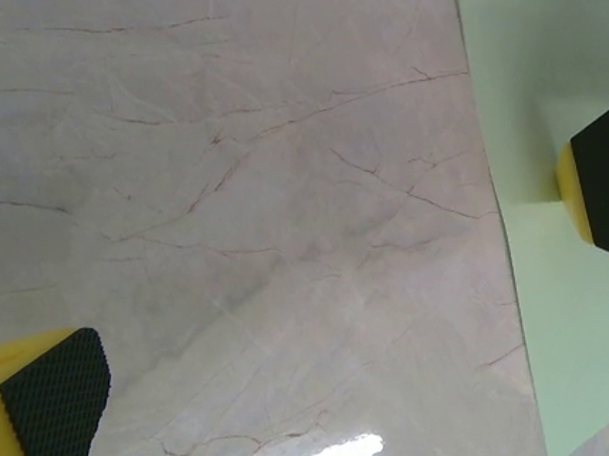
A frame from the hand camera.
How far laterally do the gripper fingers have to travel to be aligned with the paper at x=568, y=33?
82 mm to the right
distance camera the paper at x=568, y=33
~233 mm
To aim straight at the paper at x=568, y=33, how far up or down in the tool frame should the gripper travel?
12 mm up
